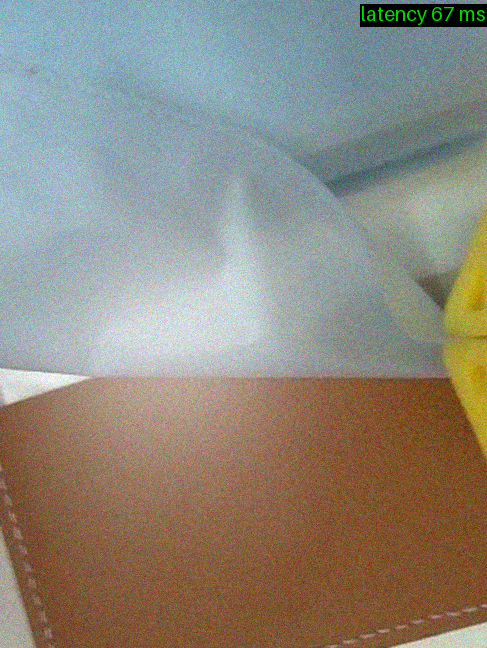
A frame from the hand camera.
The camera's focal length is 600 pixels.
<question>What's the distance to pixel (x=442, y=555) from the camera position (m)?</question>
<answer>In this image, the depth of pixel (x=442, y=555) is roughly 0.100 m.</answer>
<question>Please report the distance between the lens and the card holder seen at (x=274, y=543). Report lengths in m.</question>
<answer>Measured from the camera, the card holder seen at (x=274, y=543) is 0.103 m away.</answer>
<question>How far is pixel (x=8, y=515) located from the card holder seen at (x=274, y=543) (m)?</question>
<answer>Measured point to point, pixel (x=8, y=515) and the card holder seen at (x=274, y=543) are 0.049 m apart.</answer>
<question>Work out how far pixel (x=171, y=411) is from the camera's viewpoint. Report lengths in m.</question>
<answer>From where the picture was taken, pixel (x=171, y=411) is about 0.104 m away.</answer>
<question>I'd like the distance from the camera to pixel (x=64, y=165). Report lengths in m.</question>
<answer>The estimated depth of pixel (x=64, y=165) from the camera is 0.086 m.</answer>
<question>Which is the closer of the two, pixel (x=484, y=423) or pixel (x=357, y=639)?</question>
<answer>In the depth comparison of pixel (x=484, y=423) and pixel (x=357, y=639), the closer one is pixel (x=484, y=423).</answer>
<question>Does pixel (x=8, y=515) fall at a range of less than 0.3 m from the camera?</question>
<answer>yes</answer>
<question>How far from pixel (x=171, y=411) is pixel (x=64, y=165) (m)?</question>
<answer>The direct distance between pixel (x=64, y=165) and pixel (x=171, y=411) works out to 0.044 m.</answer>
